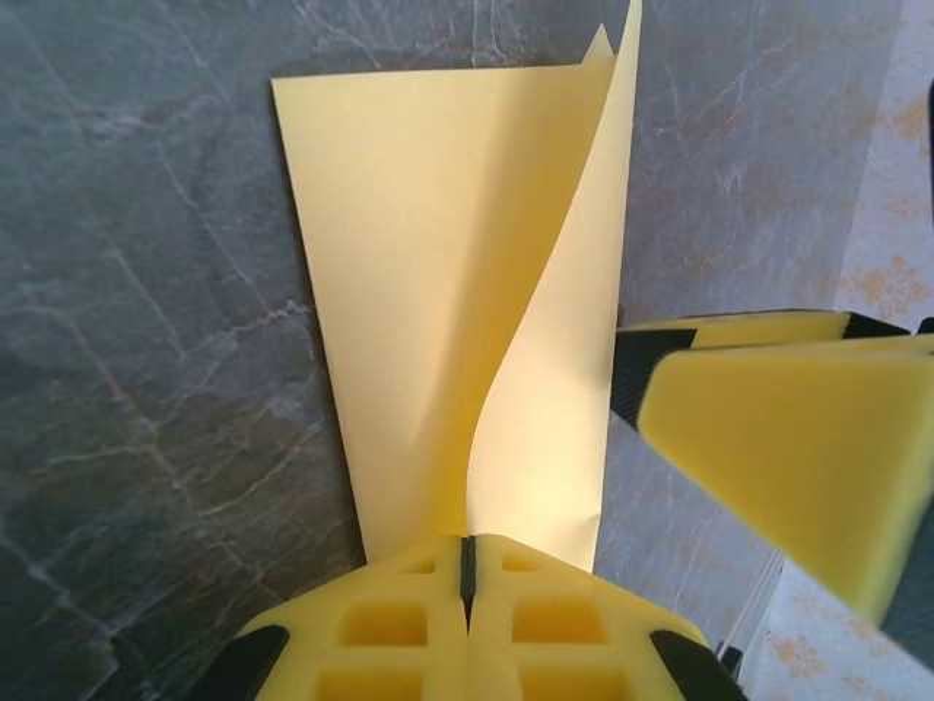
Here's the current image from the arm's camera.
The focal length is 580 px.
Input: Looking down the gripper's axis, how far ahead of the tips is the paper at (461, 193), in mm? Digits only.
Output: 22
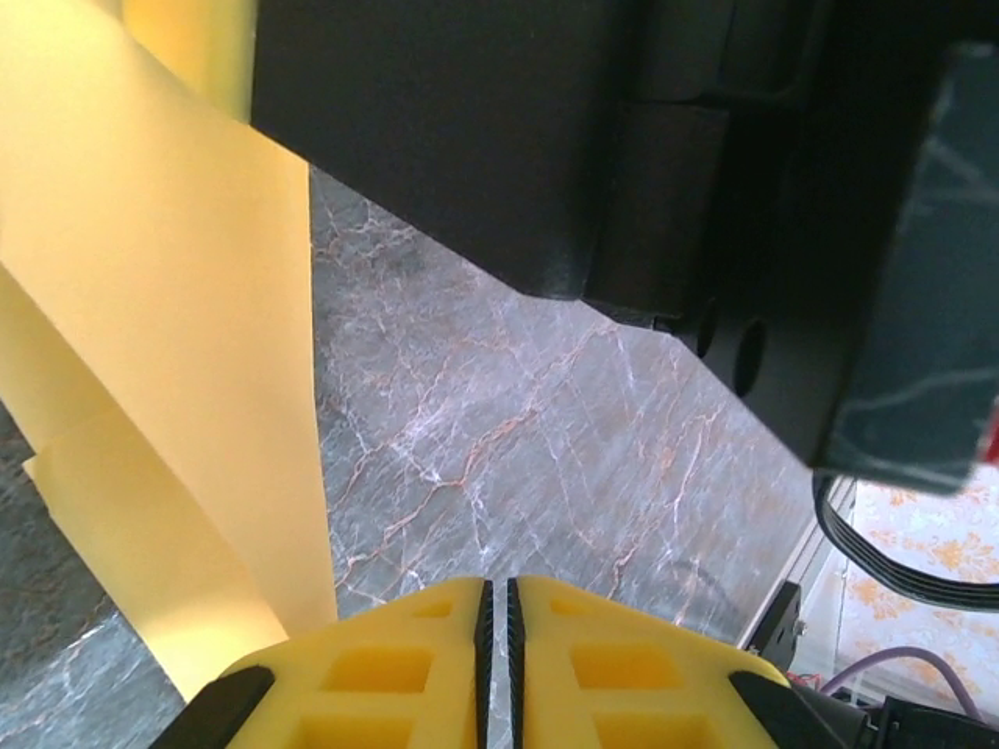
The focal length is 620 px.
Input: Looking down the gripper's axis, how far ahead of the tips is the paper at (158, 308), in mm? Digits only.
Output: 14
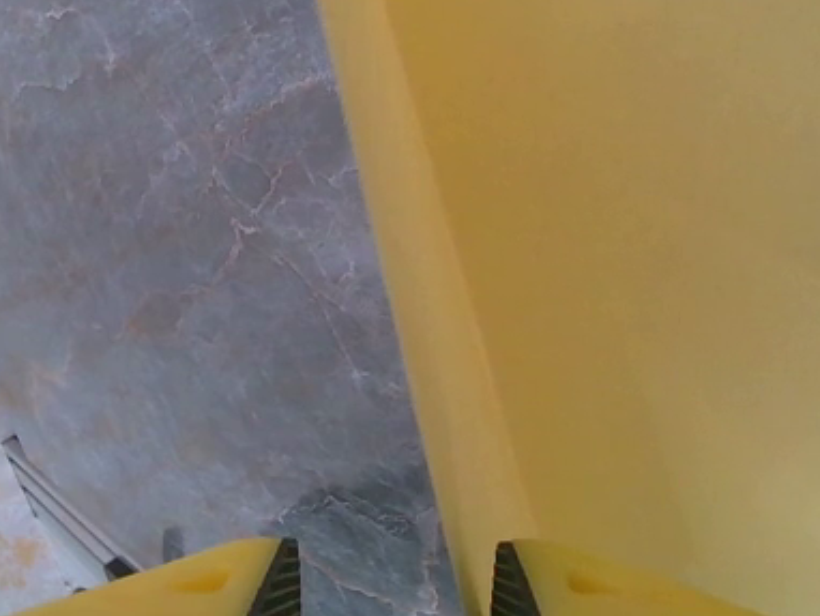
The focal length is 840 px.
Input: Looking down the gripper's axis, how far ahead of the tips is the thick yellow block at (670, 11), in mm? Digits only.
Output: 47
